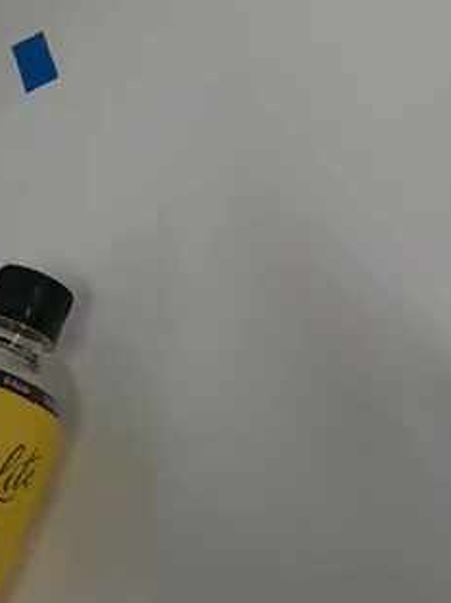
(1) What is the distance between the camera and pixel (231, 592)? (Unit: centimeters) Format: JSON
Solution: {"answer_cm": 25.5}
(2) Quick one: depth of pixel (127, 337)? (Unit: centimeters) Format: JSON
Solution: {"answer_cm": 30.5}
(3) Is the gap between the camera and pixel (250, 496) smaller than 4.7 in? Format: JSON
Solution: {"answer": false}
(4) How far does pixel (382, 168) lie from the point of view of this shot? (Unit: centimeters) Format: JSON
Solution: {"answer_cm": 30.5}
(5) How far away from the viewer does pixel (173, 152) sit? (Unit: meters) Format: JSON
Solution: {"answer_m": 0.338}
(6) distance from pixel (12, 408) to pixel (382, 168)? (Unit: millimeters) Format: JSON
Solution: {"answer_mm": 170}
